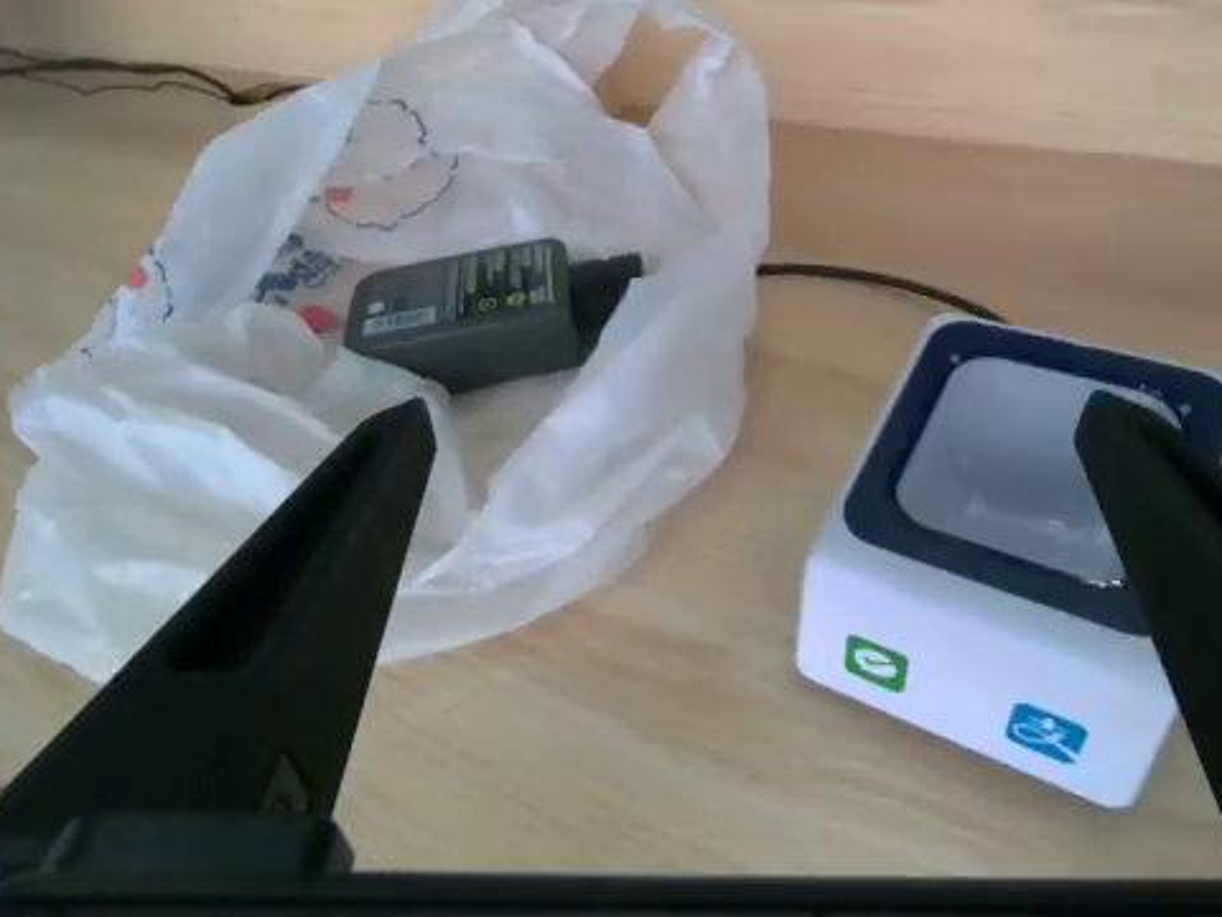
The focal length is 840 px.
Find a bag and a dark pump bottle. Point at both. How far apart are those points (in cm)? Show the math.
Bag: pixel (456, 151), depth: about 42.4 cm
Dark pump bottle: pixel (490, 317), depth: about 35.4 cm
Offset in the image plane: about 10.2 cm
Depth offset = 42.4 - 35.4 = 7.0 cm
Total distance = sqrt(offset in the image plane^2 + depth offset^2) = sqrt(10.2^2 + 7.0^2) = 12.4 cm
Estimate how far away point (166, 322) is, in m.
0.371
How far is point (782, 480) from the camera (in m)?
0.342
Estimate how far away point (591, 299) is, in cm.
37.5
